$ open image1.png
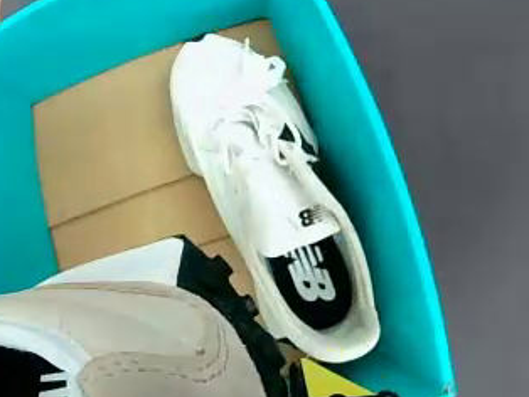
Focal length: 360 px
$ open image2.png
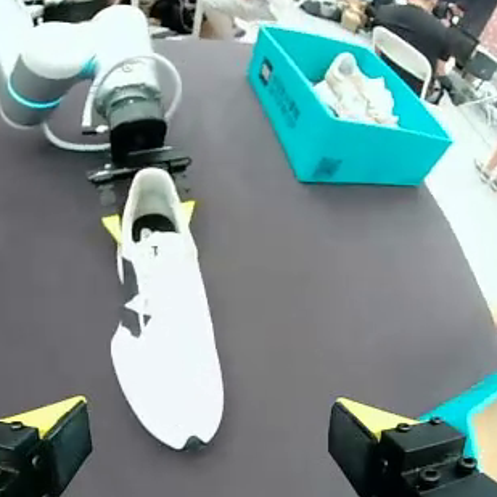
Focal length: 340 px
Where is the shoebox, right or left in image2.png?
right

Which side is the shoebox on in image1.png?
left

